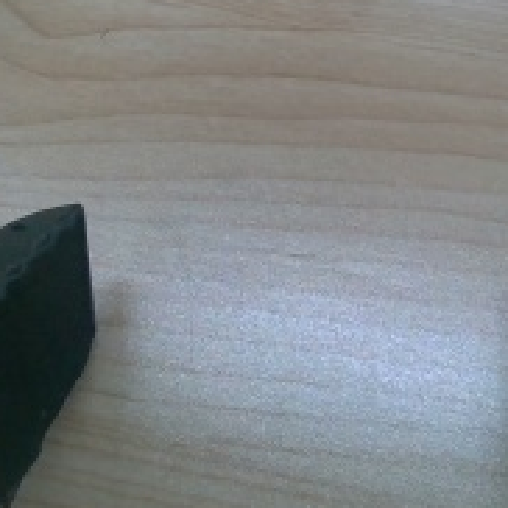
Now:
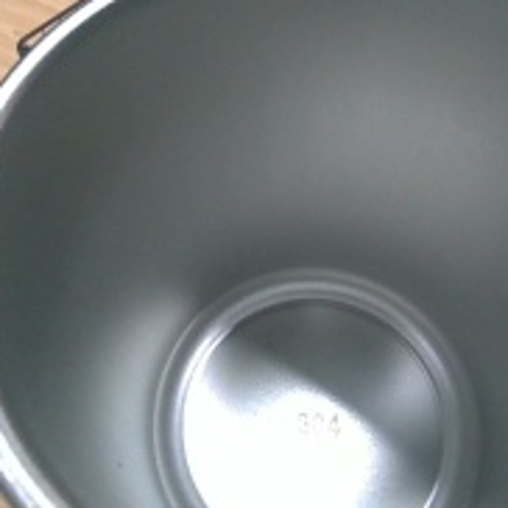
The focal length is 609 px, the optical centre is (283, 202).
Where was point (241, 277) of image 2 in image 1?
out of view
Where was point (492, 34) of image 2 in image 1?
out of view
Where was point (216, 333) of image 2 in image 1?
out of view
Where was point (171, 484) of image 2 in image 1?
out of view
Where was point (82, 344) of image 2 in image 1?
out of view
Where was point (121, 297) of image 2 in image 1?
out of view
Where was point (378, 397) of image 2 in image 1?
out of view
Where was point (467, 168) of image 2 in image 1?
out of view
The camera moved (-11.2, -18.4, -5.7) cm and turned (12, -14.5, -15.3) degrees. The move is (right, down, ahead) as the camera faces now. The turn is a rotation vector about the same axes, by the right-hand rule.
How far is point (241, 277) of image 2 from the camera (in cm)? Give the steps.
Match in image 1: out of view, so can't triangulate
Depth ≈ 12.5 cm
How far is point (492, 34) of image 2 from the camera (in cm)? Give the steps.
Match in image 1: out of view, so can't triangulate
Depth ≈ 9.0 cm
